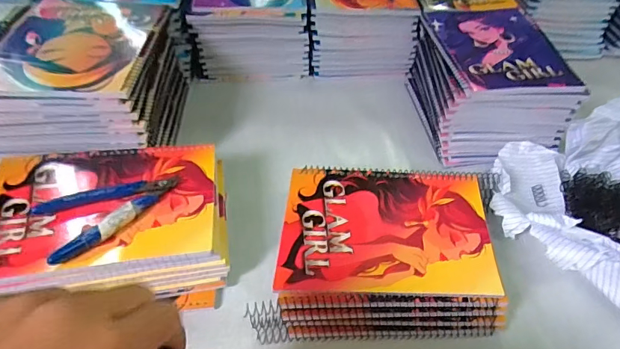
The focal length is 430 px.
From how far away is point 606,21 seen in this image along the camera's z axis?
0.699m

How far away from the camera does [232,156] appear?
557mm

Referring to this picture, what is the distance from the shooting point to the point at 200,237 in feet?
1.330

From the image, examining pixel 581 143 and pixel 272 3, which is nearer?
pixel 581 143

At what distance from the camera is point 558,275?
0.403m

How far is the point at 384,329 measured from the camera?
0.371 meters

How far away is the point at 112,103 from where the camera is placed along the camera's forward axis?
1.539 feet

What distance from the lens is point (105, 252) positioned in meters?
0.391

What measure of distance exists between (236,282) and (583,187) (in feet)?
1.289

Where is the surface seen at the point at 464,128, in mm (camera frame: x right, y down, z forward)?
(185, -55, 498)

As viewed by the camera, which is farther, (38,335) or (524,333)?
(524,333)

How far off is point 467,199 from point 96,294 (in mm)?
336

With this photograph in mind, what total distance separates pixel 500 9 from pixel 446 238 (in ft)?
1.284

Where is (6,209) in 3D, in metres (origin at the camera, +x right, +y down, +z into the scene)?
(-0.266, 0.033, 0.434)

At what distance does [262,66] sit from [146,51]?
0.640ft

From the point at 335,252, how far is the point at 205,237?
0.117 metres

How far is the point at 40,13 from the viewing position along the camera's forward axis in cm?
57.5

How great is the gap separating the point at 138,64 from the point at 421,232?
1.129 ft

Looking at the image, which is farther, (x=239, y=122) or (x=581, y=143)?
(x=239, y=122)

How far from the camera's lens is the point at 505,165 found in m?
0.496

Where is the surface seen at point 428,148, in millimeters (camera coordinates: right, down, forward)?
(157, -34, 554)

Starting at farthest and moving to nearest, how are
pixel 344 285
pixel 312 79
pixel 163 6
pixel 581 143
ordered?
pixel 312 79 → pixel 163 6 → pixel 581 143 → pixel 344 285

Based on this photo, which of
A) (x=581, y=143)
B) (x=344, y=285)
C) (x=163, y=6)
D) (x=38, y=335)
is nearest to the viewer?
(x=38, y=335)
